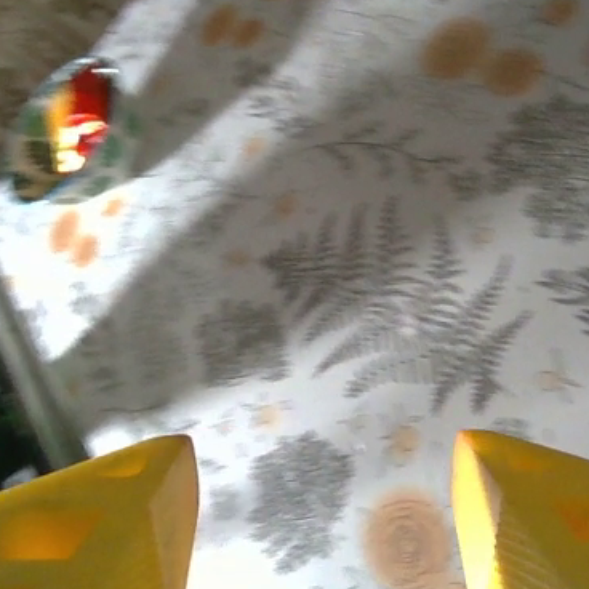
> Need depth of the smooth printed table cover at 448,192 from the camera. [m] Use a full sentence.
The estimated depth of the smooth printed table cover at 448,192 from the camera is 0.316 m.
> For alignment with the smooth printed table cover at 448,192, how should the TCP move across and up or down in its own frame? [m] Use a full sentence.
The alignment correction needed for the smooth printed table cover at 448,192 in gripper coordinates is 0.067 m right and 0.047 m down.
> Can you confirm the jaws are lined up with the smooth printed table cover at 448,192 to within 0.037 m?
no
